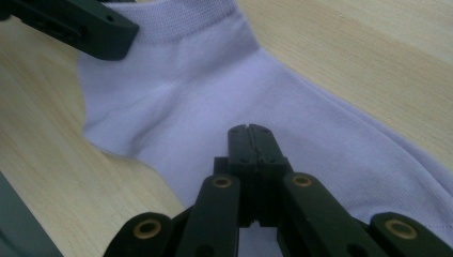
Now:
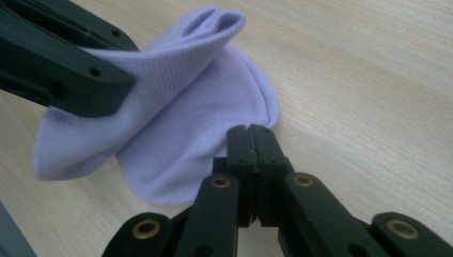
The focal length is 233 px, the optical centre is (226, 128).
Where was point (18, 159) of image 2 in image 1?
[35, 145]
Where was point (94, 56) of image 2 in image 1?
moved
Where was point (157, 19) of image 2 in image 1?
out of view
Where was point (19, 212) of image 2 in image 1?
[38, 204]
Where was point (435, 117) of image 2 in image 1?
out of view
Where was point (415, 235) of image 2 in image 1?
on the gripper
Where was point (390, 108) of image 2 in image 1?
out of view
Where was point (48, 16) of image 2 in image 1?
out of view
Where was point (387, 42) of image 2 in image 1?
out of view
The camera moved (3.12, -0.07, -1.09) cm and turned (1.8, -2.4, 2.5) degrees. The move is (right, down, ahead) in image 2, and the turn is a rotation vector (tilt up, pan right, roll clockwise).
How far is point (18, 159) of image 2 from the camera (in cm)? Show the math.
In image 1: (35, 145)
Lens distortion: small
Without the rotation = (35, 145) rotated by (-1.8, 2.4, -2.5) degrees = (51, 160)
Parallax in x = 51 - 18 = 33 px
Pixels from centre = 51 - 226 = -175 px
Depth = (focal length * move right - pixels from centre * move ahead) / parallax = (233 * 3.12 - (-175) * (-1.09)) / 33 = (726.96 - 190.75) / 33 = 536.21 / 33 = 16.2 cm
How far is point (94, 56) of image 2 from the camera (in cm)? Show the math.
In image 1: it moved, so can't triangulate
Estimated depth ~ 8.3 cm
